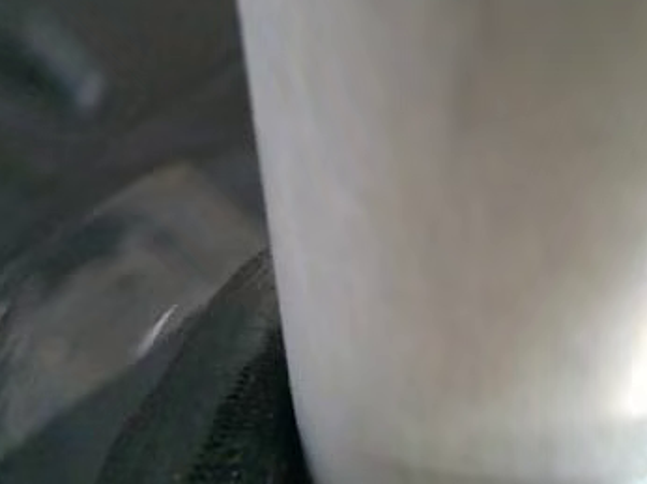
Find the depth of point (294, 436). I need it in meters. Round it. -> 0.07
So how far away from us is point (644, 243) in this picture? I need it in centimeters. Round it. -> 6
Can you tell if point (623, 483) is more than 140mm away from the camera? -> no
